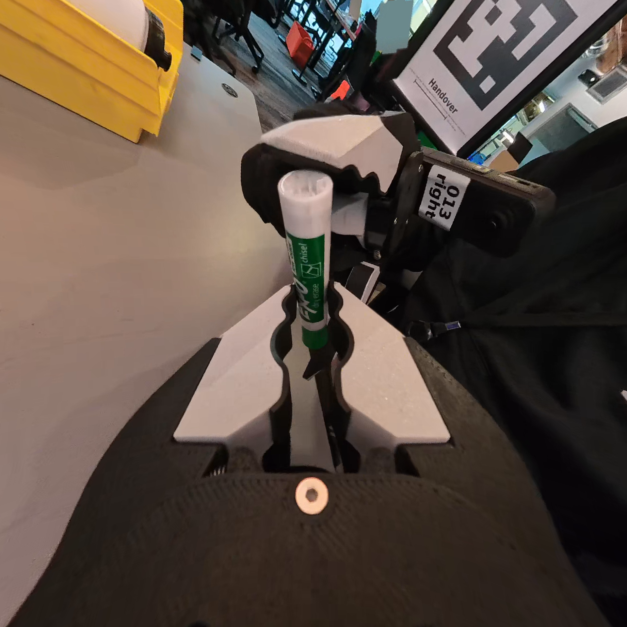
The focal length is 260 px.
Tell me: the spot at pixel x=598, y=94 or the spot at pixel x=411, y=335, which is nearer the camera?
The closer one is the spot at pixel x=411, y=335.

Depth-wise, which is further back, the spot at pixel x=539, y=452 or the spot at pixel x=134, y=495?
The spot at pixel x=539, y=452 is further away.

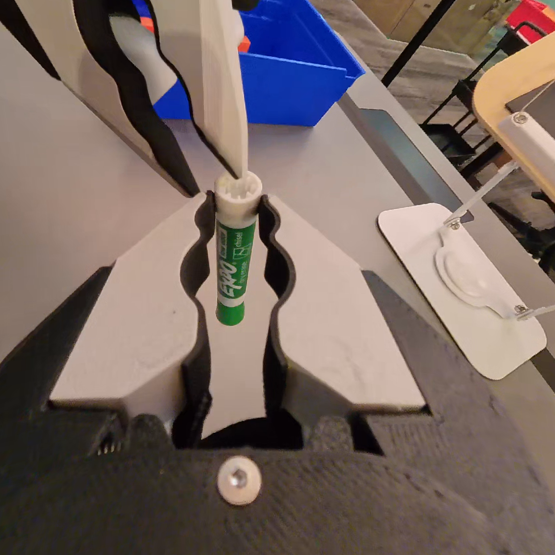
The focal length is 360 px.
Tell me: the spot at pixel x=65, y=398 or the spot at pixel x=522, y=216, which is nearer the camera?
The closer one is the spot at pixel x=65, y=398.

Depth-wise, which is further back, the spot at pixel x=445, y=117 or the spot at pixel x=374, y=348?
The spot at pixel x=445, y=117 is further away.

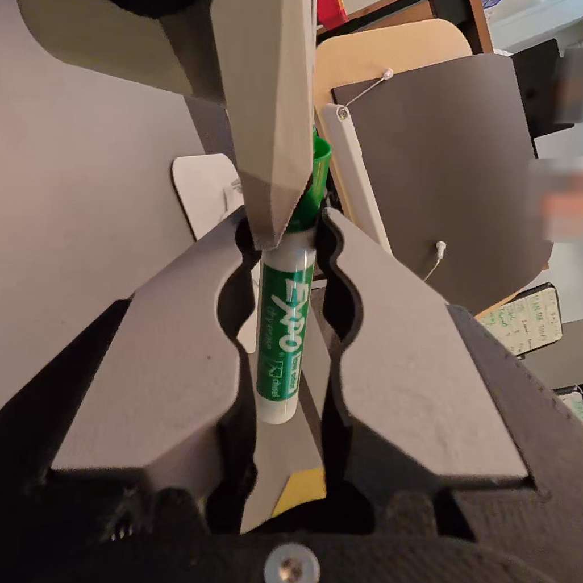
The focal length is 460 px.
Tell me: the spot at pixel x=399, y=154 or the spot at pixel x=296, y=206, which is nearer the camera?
The closer one is the spot at pixel x=296, y=206.

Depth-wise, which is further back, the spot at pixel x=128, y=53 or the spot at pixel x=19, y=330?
The spot at pixel x=19, y=330 is further away.

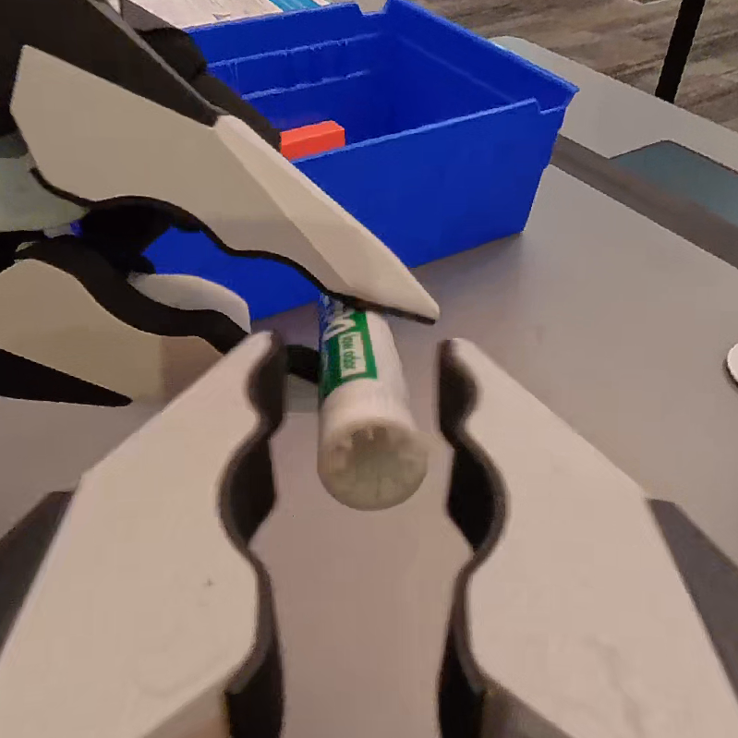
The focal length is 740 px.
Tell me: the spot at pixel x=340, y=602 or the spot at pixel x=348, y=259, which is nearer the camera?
The closer one is the spot at pixel x=348, y=259.

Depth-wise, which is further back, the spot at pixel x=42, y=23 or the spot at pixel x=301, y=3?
The spot at pixel x=301, y=3 is further away.

